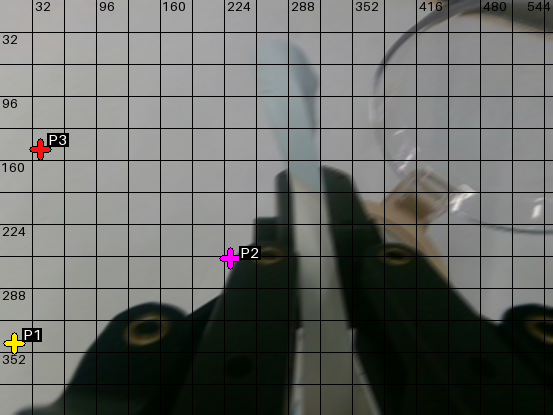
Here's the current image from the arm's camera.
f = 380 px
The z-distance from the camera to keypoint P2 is 24.4 centimetres.
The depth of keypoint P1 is 22.7 centimetres.
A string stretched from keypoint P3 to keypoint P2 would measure 15.5 centimetres.
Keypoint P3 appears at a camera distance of 26.4 centimetres.
